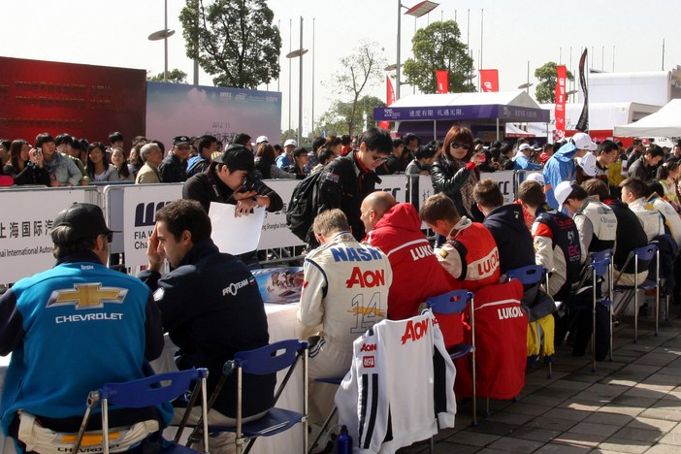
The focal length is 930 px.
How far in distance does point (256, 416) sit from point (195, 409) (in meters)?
0.27

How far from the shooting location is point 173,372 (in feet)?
11.6

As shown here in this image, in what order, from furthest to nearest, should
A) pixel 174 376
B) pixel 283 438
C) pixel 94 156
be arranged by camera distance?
pixel 94 156 > pixel 283 438 > pixel 174 376

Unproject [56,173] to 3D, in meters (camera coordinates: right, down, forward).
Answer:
(-3.35, -0.65, 11.34)

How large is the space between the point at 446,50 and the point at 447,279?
164ft

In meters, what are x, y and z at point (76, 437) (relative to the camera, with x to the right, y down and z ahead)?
(-0.99, 0.79, 3.62)

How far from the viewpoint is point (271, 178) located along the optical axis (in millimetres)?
12651

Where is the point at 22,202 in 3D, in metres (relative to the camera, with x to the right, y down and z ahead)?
(-2.89, -0.23, 8.75)

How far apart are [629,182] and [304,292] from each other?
4.88 meters

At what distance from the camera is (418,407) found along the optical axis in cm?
501

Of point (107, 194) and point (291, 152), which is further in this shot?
point (291, 152)

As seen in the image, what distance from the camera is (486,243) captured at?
586cm

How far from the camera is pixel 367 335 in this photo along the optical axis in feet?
15.2

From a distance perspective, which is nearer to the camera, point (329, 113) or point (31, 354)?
point (31, 354)

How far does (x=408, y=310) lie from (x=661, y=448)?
1.65m

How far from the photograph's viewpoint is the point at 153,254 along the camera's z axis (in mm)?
4569

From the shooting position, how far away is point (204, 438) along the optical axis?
3.86 meters

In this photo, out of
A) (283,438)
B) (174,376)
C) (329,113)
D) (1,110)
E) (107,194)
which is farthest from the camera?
(329,113)

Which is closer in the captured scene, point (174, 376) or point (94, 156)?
point (174, 376)

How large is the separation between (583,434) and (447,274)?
1.26 m

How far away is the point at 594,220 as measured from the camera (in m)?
7.79

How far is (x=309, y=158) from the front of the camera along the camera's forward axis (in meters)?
16.0

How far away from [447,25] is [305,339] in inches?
2014
